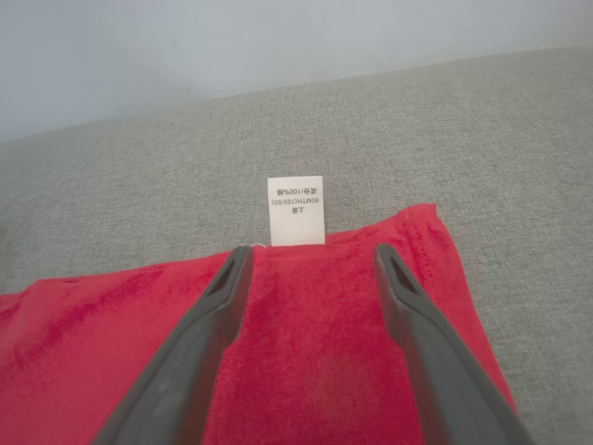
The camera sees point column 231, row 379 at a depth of 117 mm.
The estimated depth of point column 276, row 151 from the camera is 205 mm.
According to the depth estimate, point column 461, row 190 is 160 mm from the camera.
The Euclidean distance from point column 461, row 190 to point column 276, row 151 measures 116 mm.
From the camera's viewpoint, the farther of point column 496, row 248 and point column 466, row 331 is point column 496, row 248.
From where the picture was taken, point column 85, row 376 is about 132 mm away.
